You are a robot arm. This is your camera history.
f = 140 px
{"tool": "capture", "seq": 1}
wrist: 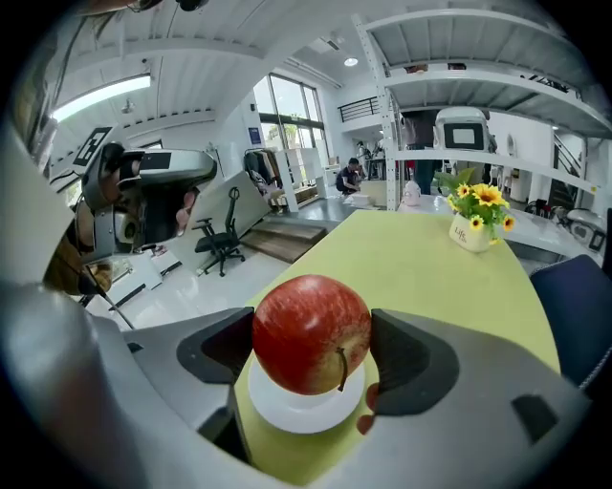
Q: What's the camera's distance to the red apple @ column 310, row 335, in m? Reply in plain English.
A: I'd estimate 0.06m.
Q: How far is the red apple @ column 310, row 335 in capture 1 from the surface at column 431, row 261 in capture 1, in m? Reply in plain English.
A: approx 0.37m
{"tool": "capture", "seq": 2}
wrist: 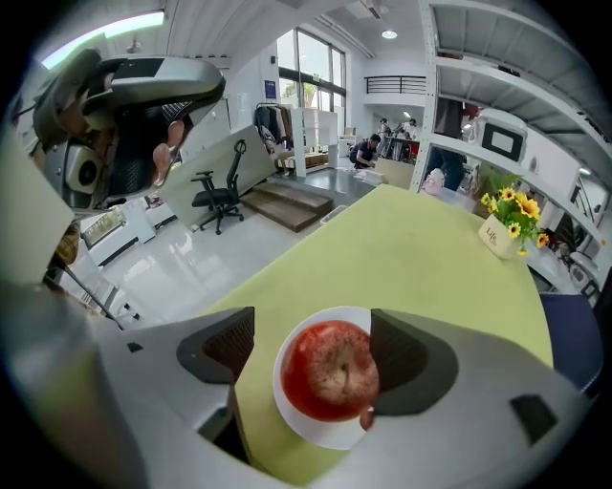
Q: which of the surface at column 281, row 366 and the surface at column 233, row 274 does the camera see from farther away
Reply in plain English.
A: The surface at column 233, row 274 is further.
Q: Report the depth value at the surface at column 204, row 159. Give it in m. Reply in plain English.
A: Maybe 1.78m.
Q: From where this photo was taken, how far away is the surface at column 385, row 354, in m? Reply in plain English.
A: I'd say 0.06m.
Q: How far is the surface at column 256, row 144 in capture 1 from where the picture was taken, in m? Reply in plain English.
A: 3.17m.
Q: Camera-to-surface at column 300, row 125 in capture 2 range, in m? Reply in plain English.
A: Maybe 2.02m.
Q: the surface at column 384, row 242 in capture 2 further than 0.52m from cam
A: No.
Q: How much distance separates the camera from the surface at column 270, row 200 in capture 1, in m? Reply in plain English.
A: Approximately 3.21m.
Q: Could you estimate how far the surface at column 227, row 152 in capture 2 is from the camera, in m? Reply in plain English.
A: That's 2.01m.
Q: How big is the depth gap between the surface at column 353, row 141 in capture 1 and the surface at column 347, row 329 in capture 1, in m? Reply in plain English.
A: By about 6.21m.
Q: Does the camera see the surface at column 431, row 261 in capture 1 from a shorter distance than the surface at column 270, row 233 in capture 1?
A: Yes.
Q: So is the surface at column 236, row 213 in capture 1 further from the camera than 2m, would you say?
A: Yes.
